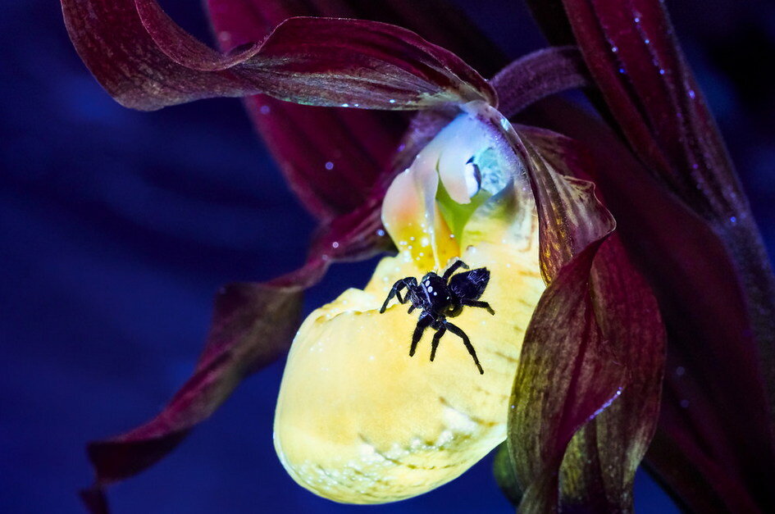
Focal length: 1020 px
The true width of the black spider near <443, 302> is 1 cm.
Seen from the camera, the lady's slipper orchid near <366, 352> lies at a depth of 10 cm.
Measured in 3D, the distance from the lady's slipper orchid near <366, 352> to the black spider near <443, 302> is 1 cm.
